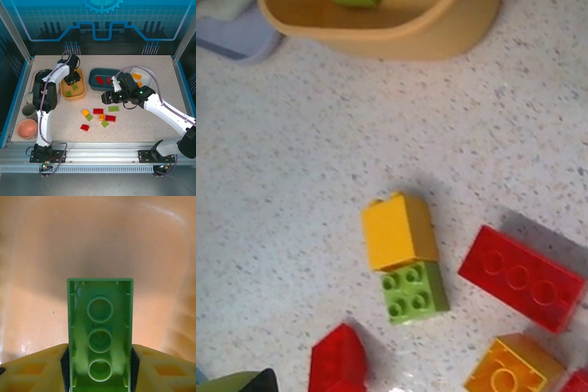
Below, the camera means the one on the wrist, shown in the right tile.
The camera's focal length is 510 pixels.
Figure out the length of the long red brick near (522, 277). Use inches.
2.5 in
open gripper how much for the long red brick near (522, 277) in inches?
1.2 in
